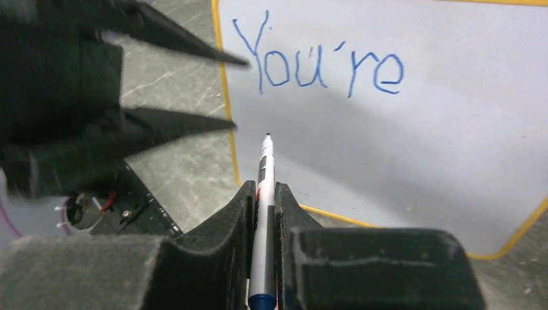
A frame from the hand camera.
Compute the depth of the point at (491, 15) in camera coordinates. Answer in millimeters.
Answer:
202 mm
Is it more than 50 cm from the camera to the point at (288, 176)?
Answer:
no
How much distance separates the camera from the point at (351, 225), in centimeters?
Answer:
40.4 cm
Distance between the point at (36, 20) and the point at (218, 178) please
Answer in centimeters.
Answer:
38.2 cm
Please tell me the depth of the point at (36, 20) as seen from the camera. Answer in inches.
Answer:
4.1 in
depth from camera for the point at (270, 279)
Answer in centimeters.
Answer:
9.5 cm
